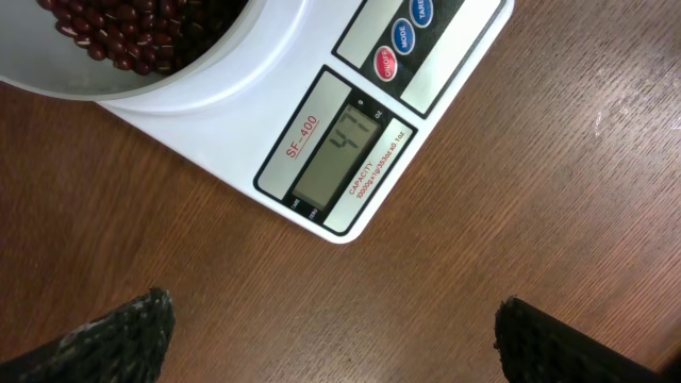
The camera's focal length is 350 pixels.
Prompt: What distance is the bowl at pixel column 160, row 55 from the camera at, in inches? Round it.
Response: 5 in

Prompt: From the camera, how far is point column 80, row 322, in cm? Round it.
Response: 21 cm

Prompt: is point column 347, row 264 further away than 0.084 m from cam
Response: Yes

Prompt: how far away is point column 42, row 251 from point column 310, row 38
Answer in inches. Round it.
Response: 8 in

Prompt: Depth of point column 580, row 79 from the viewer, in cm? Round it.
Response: 18 cm

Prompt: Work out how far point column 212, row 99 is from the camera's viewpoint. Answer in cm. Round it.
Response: 15 cm

